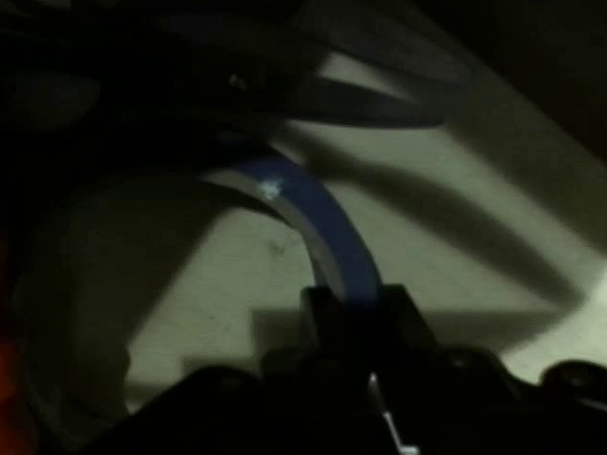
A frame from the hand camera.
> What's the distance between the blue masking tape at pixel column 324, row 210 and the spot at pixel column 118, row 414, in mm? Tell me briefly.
About 81 mm.
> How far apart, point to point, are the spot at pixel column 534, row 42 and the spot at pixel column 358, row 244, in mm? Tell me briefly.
Best guess: 64 mm.
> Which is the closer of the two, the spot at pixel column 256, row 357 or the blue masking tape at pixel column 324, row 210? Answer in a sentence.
It looks like the blue masking tape at pixel column 324, row 210 is nearer.
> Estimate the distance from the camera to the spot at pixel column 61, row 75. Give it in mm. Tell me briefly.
Close to 159 mm.
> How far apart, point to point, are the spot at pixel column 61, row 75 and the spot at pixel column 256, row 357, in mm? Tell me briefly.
86 mm
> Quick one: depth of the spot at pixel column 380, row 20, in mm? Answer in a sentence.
I'd estimate 168 mm.
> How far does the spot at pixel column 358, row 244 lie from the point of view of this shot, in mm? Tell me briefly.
Estimated at 161 mm.
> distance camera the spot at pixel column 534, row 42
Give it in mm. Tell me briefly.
173 mm.
